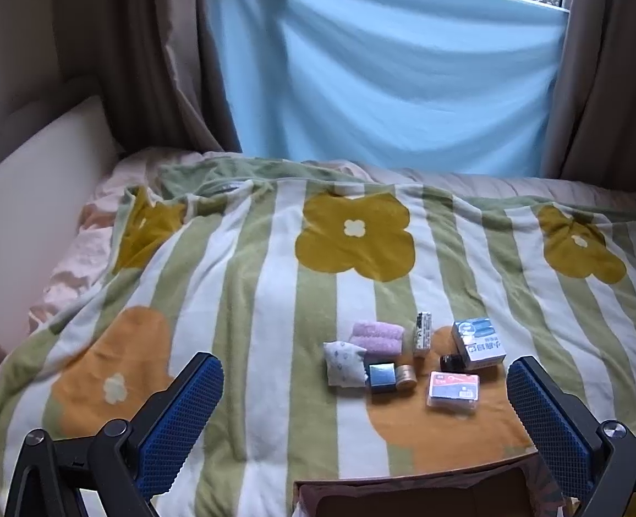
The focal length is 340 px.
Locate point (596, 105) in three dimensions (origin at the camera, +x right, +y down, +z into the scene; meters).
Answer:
(0.770, -0.454, 0.636)

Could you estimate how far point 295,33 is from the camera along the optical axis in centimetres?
70.6

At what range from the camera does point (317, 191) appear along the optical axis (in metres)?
0.842

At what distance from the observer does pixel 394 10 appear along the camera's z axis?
63.4 cm

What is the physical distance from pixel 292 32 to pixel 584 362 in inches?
38.99

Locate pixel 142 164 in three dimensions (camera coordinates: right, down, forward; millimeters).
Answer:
(-513, -269, 848)

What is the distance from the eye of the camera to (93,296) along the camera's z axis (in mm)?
566

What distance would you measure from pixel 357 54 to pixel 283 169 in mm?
364

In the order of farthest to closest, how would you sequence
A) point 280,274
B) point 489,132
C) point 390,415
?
point 489,132, point 280,274, point 390,415

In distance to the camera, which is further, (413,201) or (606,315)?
(413,201)

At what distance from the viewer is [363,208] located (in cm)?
79.7

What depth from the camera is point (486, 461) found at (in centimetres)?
38.9

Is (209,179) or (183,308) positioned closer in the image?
(183,308)

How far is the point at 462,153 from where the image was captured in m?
0.936

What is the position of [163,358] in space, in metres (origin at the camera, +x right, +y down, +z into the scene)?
(-0.261, 0.161, 0.500)

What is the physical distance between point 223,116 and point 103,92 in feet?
1.290

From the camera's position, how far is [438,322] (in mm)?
589

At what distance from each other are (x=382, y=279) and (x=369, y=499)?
42.1 cm

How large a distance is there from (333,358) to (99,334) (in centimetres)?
43.9

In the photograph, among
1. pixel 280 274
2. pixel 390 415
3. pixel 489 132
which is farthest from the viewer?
pixel 489 132

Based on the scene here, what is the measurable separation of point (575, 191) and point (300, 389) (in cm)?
102.3

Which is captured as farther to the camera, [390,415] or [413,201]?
[413,201]

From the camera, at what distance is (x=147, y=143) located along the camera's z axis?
91.6cm
